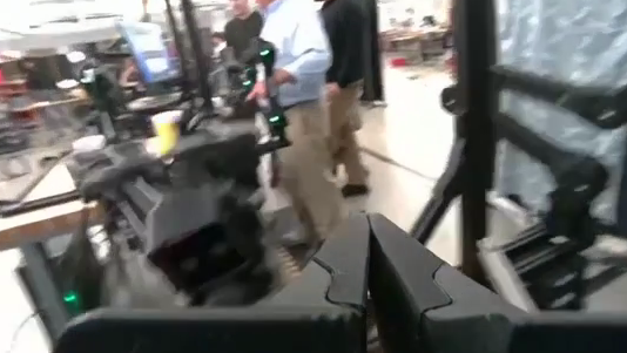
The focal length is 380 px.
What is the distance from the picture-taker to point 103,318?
0.116 feet

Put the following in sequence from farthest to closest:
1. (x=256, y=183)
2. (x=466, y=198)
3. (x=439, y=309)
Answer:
(x=466, y=198), (x=256, y=183), (x=439, y=309)

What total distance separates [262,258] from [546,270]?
628 millimetres

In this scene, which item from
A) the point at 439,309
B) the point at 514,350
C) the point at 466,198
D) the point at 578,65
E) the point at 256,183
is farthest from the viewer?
the point at 578,65

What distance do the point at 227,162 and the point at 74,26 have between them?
12.114 ft

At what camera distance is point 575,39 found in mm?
1952

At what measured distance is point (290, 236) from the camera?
2.419 m

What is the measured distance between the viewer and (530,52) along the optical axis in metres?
2.165

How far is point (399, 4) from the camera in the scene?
4.195m

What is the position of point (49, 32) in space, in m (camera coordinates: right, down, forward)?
(-2.150, -1.182, 3.168)

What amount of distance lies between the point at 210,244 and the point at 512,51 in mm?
2538

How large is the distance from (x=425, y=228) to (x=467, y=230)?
0.231ft

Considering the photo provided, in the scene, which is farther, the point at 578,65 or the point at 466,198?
the point at 578,65

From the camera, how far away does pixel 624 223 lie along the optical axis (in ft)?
7.028

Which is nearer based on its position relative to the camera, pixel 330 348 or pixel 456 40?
pixel 330 348

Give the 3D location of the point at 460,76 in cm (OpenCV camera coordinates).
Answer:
(18.0, -12.2, 45.2)

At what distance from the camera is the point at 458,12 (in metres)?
0.426

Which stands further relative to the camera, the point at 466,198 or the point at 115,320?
the point at 466,198

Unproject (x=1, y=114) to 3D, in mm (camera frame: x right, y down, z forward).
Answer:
(-2606, -522, 3276)

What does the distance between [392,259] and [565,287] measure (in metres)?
0.760

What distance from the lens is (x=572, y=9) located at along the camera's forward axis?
1.919 m

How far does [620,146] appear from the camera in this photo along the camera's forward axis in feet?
6.643

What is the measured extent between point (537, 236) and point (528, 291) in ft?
0.451
